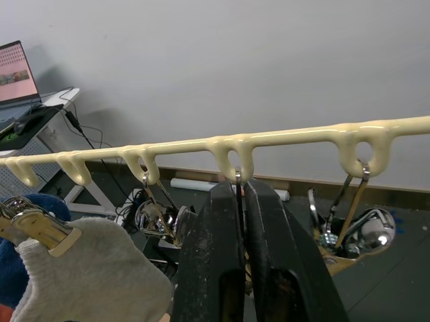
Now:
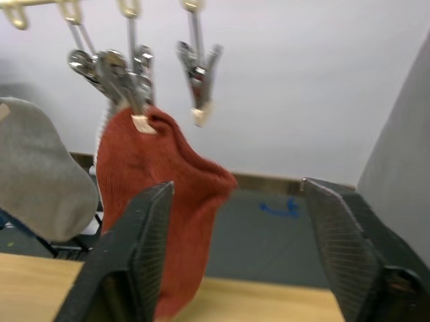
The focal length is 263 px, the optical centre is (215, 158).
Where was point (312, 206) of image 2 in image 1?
on the gripper
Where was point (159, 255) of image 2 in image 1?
on the gripper
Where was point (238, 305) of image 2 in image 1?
out of view
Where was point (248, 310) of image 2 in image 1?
out of view
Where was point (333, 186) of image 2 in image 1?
on the gripper
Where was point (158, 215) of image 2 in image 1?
on the gripper
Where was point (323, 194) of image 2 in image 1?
on the gripper
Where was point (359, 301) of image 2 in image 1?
on the gripper
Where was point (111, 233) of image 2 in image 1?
on the gripper
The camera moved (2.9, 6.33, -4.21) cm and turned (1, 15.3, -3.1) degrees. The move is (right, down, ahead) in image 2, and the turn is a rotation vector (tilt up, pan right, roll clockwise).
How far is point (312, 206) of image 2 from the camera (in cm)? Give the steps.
Same point in image 1: it moves with the camera, so can't triangulate
Depth ≈ 9.7 cm
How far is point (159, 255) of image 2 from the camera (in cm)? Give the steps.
Same point in image 1: it moves with the camera, so can't triangulate
Depth ≈ 7.8 cm
